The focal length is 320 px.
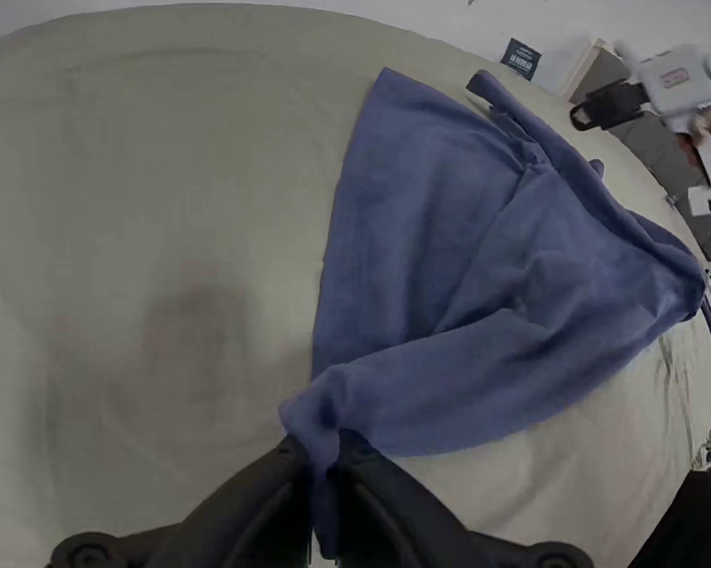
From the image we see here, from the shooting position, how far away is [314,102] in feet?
0.871

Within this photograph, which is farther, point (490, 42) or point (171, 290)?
point (490, 42)

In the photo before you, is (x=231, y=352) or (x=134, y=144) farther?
(x=134, y=144)

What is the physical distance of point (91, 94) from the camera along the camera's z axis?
0.650ft

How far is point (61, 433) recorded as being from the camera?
0.090 metres

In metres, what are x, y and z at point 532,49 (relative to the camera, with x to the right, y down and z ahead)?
(0.687, -0.888, 0.893)

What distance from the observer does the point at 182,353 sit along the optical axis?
0.129 m

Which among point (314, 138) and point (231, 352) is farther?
point (314, 138)

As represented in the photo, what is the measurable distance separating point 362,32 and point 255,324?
0.692 m

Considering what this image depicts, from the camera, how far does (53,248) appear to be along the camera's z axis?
12.4cm

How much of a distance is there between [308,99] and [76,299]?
25.3cm

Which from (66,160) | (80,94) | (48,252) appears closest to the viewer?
(48,252)

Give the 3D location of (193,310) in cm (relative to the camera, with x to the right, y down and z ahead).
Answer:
(-7.6, 1.2, 13.9)

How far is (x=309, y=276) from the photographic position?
171 millimetres

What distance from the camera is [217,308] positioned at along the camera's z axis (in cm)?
14.5

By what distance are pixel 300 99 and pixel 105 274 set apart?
0.225 m

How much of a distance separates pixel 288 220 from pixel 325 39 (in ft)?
1.458

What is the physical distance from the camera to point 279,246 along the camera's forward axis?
6.82 inches

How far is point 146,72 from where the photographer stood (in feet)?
0.777

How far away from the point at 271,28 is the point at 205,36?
13.5cm

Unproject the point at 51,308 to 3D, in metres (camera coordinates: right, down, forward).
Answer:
(-0.149, 0.010, 0.111)

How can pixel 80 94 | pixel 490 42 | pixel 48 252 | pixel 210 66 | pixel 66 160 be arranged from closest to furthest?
1. pixel 48 252
2. pixel 66 160
3. pixel 80 94
4. pixel 210 66
5. pixel 490 42

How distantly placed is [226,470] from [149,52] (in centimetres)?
44.2
